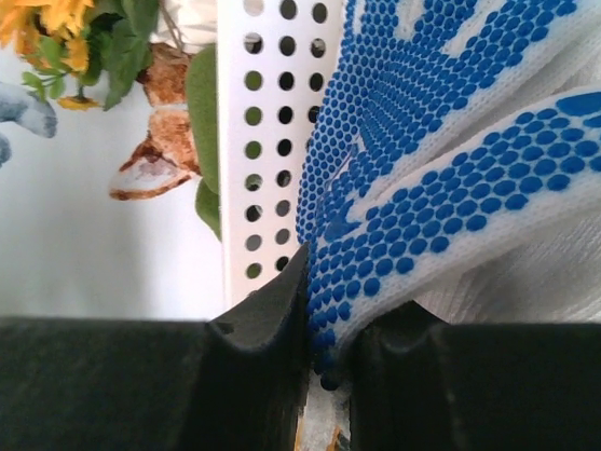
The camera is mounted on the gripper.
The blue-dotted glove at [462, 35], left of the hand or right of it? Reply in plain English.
Relative to the end effector, the blue-dotted glove at [462, 35] falls on the right.
